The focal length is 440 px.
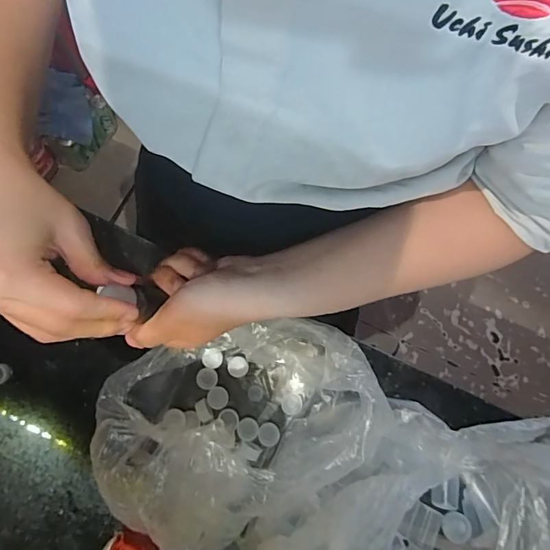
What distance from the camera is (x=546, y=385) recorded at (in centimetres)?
145.8

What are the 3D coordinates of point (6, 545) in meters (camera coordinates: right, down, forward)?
(-0.308, 0.306, 0.533)

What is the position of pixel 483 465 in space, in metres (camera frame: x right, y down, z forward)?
(0.187, 0.168, 0.423)

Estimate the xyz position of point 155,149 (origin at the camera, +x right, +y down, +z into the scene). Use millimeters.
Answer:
(-89, -94, 316)

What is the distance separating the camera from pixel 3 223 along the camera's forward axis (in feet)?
0.864

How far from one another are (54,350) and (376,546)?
0.444 m

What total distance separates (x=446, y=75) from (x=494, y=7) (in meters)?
0.036

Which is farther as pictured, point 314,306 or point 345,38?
point 314,306

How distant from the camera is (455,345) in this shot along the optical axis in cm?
144.9

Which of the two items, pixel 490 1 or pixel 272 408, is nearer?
pixel 490 1

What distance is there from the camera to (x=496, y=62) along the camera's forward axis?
7.64 inches

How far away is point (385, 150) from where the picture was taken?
10.43 inches

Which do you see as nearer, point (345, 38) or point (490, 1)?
point (490, 1)

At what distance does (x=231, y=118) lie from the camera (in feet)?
0.940

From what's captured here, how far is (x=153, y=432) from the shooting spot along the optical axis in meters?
0.429

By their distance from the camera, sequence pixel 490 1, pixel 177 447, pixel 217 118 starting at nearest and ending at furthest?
pixel 490 1 < pixel 217 118 < pixel 177 447

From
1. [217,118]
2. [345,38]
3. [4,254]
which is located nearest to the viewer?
[345,38]

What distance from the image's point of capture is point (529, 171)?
0.977ft

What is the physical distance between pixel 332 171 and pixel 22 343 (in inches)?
19.86

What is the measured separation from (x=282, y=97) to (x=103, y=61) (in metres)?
0.133

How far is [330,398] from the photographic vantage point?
1.777 feet

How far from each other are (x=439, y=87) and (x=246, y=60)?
0.106 meters

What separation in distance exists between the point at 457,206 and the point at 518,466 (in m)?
0.199
